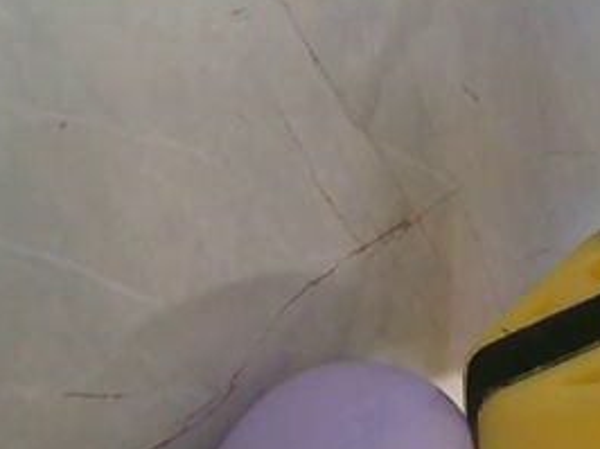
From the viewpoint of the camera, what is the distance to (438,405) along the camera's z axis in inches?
4.11

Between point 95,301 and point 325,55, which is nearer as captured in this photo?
point 95,301

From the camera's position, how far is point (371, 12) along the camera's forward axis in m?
0.112

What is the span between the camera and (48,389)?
3.21 inches

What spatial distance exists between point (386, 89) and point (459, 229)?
1.09 inches

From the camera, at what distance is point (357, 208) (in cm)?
11.4

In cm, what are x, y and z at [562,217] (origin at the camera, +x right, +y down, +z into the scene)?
(4.7, -0.1, 15.9)

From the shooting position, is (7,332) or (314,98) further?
(314,98)

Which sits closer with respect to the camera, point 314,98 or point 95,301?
point 95,301

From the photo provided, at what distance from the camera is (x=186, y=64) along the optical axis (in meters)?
0.091

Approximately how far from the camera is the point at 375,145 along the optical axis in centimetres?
11.5

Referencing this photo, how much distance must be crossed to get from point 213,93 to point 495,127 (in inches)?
2.29

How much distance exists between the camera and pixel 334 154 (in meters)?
0.109

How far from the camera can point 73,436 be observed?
0.084 meters

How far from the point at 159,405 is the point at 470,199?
2.47 inches

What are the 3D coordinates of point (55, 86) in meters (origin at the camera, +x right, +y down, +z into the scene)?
(-0.021, -0.012, 0.080)

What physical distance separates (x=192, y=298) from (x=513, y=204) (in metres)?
0.069

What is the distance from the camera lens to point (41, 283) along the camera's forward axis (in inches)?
3.16

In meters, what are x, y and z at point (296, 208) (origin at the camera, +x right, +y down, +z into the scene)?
(0.000, -0.002, 0.105)
